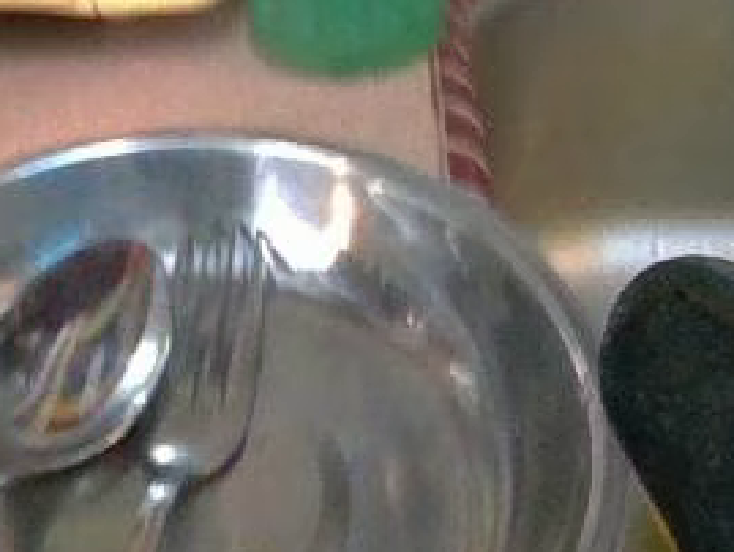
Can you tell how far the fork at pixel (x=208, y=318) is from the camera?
Approx. 0.227 meters
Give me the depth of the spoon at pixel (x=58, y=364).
Approx. 0.212 meters
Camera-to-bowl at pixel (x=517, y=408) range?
Approx. 0.198 meters
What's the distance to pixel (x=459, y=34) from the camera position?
Approx. 0.350 meters
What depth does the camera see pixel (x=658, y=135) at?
Approx. 0.440 meters
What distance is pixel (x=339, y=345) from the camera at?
Approx. 0.220 meters
